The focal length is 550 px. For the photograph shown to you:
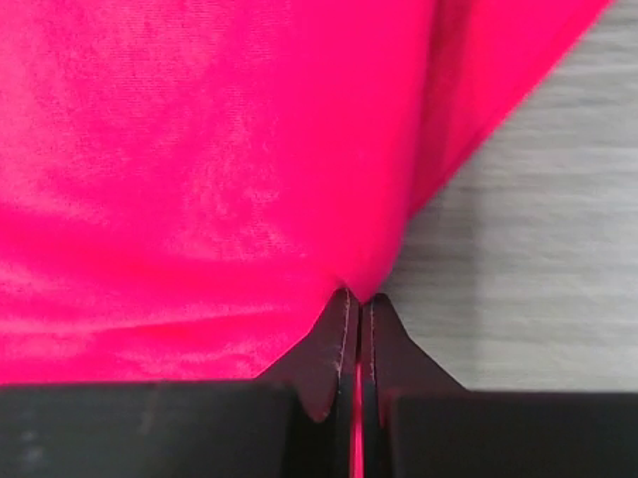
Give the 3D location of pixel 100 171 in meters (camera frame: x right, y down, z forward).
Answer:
(-0.062, -0.019, 0.163)

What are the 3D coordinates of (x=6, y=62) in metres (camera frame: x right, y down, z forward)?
(-0.088, -0.050, 0.164)

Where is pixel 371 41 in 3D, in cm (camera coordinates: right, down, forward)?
(1.2, -4.5, 12.5)

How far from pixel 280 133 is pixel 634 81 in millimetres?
85

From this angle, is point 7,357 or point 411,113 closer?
point 411,113

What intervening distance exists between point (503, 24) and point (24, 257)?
153 millimetres

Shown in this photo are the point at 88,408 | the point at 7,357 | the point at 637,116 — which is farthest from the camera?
the point at 7,357

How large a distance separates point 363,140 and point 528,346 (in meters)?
0.070

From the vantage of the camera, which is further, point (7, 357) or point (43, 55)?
point (7, 357)

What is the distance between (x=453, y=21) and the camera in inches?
4.93

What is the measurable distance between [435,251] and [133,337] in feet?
0.316

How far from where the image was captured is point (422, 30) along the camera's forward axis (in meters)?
0.121

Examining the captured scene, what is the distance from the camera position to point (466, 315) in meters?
0.147

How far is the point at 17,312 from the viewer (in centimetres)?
18.3

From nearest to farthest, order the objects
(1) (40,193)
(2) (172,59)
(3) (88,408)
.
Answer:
1. (3) (88,408)
2. (2) (172,59)
3. (1) (40,193)

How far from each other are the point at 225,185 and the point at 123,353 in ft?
0.220

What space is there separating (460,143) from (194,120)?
70 mm

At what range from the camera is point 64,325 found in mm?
181

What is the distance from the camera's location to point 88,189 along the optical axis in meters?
0.166

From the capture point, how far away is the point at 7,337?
0.190 meters

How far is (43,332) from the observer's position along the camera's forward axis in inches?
7.26

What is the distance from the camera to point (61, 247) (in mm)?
173

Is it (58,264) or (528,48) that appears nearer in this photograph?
(528,48)
